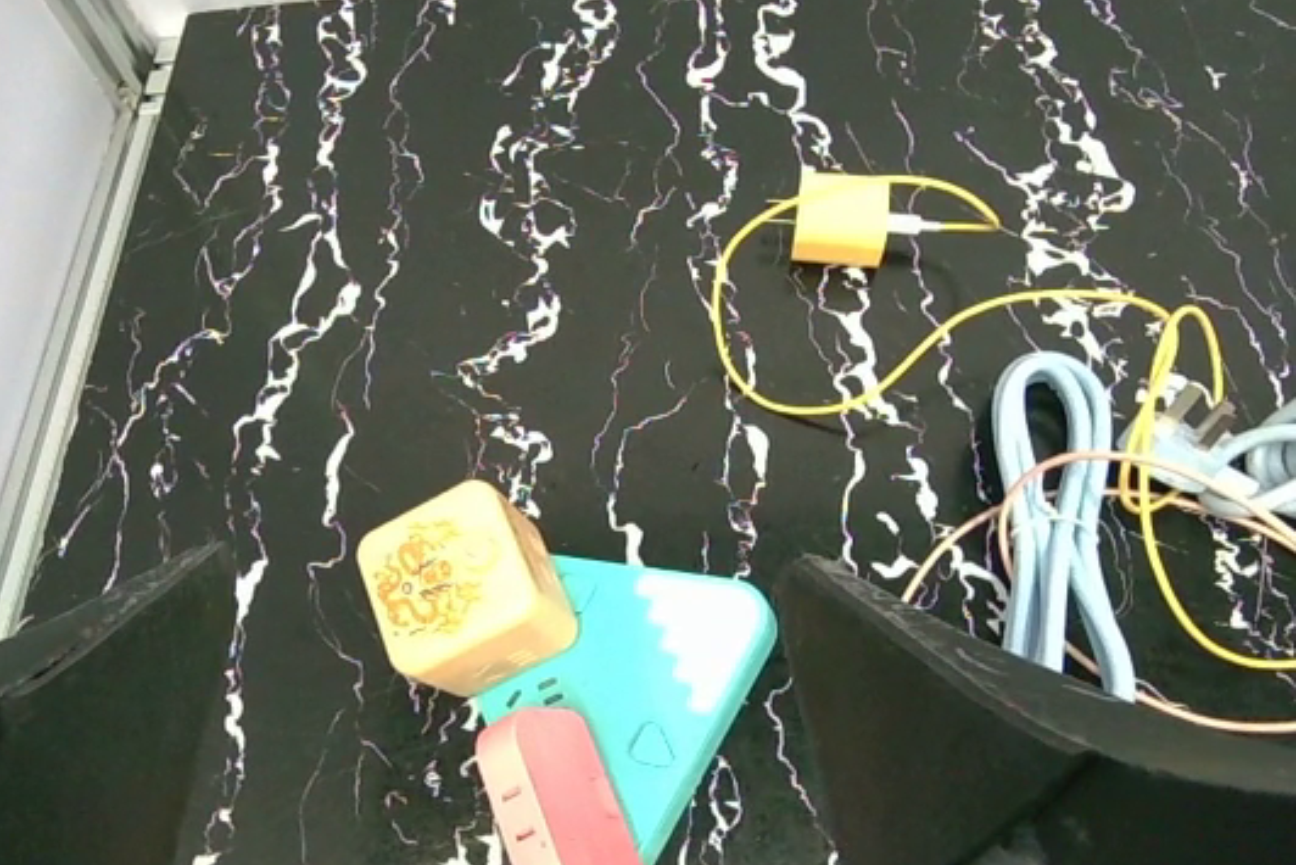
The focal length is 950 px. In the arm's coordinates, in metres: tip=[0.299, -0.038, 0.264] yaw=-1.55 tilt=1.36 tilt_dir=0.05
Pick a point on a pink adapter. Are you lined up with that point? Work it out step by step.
Pink adapter: pixel (561, 822)
Going straight down, the gripper lands at: (595, 782)
Error right in the picture ≈ -0.009 m
Error up in the picture ≈ -0.016 m
Picture right, in the arm's axes = (cos(yaw), sin(yaw)) = (cos(-1.55), sin(-1.55)) = (0.021, -1.000)
Picture up, in the arm's axes = (-sin(yaw), cos(yaw)) = (1.000, 0.021)
Move = error right × picture right + error up × picture up = -0.009 × (0.021, -1.000) + (-0.016) × (1.000, 0.021) = (-0.016, 0.009) m
New position = tip + move = (0.299, -0.038) + (-0.016, 0.009) = (0.283, -0.029) m
Distance to move = √((-0.016)² + 0.009²) = 0.018 m
Lined up (within 0.02 m)? 0.018 < 0.02, so yes
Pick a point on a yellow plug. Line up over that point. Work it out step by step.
Yellow plug: pixel (844, 210)
Going straight down, the gripper lands at: (595, 782)
Error right in the picture ≈ 0.124 m
Error up in the picture ≈ 0.259 m
Picture right, in the arm's axes = (cos(yaw), sin(yaw)) = (cos(-1.55), sin(-1.55)) = (0.021, -1.000)
Picture up, in the arm's axes = (-sin(yaw), cos(yaw)) = (1.000, 0.021)
Move = error right × picture right + error up × picture up = 0.124 × (0.021, -1.000) + 0.259 × (1.000, 0.021) = (0.262, -0.119) m
New position = tip + move = (0.299, -0.038) + (0.262, -0.119) = (0.561, -0.157) m
Distance to move = √(0.262² + (-0.119)²) = 0.288 m
Lined up before the move (within 0.02 m)? 0.288 ≥ 0.02, so no
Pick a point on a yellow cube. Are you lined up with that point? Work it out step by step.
Yellow cube: pixel (471, 603)
Going straight down, the gripper lands at: (595, 782)
Error right in the picture ≈ -0.038 m
Error up in the picture ≈ 0.054 m
Picture right, in the arm's axes = (cos(yaw), sin(yaw)) = (cos(-1.55), sin(-1.55)) = (0.021, -1.000)
Picture up, in the arm's axes = (-sin(yaw), cos(yaw)) = (1.000, 0.021)
Move = error right × picture right + error up × picture up = -0.038 × (0.021, -1.000) + 0.054 × (1.000, 0.021) = (0.053, 0.039) m
New position = tip + move = (0.299, -0.038) + (0.053, 0.039) = (0.352, 0.001) m
Distance to move = √(0.053² + 0.039²) = 0.066 m
Lined up (within 0.02 m)? 0.066 ≥ 0.02, so no
